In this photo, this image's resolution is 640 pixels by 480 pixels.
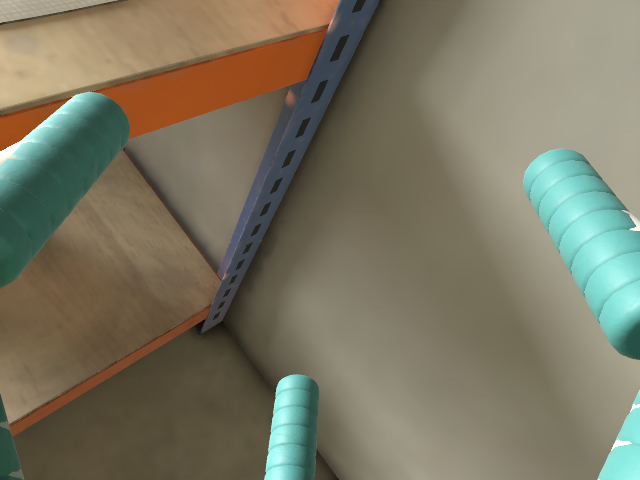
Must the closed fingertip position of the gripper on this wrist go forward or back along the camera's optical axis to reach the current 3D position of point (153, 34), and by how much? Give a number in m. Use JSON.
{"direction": "forward", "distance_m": 0.122}

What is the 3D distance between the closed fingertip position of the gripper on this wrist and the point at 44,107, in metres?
0.152

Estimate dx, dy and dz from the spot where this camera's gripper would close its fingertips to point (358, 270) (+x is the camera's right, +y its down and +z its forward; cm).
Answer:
(3.5, 2.6, 32.3)

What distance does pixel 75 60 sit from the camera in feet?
0.744

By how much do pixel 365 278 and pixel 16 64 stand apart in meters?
0.310

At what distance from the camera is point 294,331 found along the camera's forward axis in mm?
594

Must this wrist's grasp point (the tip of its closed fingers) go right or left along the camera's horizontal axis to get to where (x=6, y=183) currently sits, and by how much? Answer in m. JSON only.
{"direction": "left", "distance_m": 0.047}

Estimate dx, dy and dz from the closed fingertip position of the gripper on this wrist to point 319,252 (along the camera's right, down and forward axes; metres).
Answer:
(0.000, 0.010, 0.355)

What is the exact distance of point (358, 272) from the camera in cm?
45.4

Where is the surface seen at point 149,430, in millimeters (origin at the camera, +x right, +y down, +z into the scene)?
(-215, 240, 638)

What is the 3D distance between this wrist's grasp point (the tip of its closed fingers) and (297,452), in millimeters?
58

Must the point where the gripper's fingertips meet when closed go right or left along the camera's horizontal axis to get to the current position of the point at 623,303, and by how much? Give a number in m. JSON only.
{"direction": "right", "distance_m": 0.046}

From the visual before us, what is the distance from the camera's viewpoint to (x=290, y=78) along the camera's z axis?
0.323 m

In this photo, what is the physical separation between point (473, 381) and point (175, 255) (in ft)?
1.358

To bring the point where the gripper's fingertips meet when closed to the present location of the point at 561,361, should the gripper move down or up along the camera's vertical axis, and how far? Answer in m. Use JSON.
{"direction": "down", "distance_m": 0.079}

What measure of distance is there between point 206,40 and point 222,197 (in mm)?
325

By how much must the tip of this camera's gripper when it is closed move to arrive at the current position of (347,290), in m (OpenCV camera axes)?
(0.027, 0.046, 0.349)

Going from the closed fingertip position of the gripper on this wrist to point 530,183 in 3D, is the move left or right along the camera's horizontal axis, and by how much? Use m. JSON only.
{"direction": "right", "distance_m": 0.046}

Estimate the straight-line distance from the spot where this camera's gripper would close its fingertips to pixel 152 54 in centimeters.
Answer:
16.7

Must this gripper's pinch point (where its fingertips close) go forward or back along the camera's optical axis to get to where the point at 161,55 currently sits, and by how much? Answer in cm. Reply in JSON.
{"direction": "forward", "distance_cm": 11.6}
